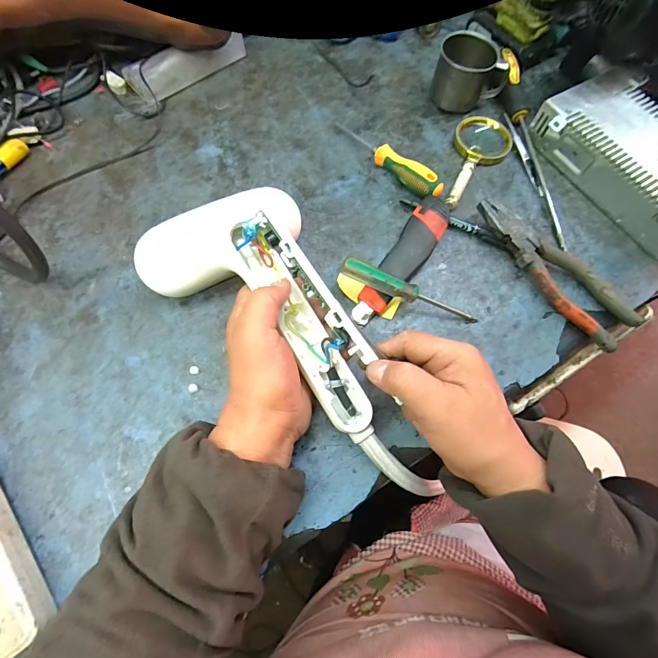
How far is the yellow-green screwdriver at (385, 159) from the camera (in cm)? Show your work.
Edges: (338, 123), (437, 197)
Real size parallel to the image plane ≈ 14.2 cm
Size in pixels = √((437 − 338)² + (197 − 123)²) = 124 px
Focal length ≈ 370 px
Distance from the camera = focal length × real size / size in pixels = 370 × 14.2 / 124 = 42.4 cm
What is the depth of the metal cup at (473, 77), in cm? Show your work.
Edges: (466, 30), (466, 113)
Real size parallel to the image plane ≈ 10.3 cm
Size in pixels = 113 − 30 = 83 px
Distance from the camera = focal length × real size / size in pixels = 370 × 10.3 / 83 = 45.9 cm
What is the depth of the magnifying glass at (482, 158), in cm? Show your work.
Edges: (445, 201), (511, 136)
Real size parallel to the image plane ≈ 11.0 cm
Size in pixels = √((511 − 445)² + (201 − 136)²) = 93 px
Distance from the camera = focal length × real size / size in pixels = 370 × 11.0 / 93 = 43.8 cm
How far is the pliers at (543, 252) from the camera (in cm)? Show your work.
Edges: (487, 200), (630, 326)
Real size parallel to the image plane ≈ 19.9 cm
Size in pixels = √((630 − 487)² + (326 − 200)²) = 191 px
Distance from the camera = focal length × real size / size in pixels = 370 × 19.9 / 191 = 38.5 cm
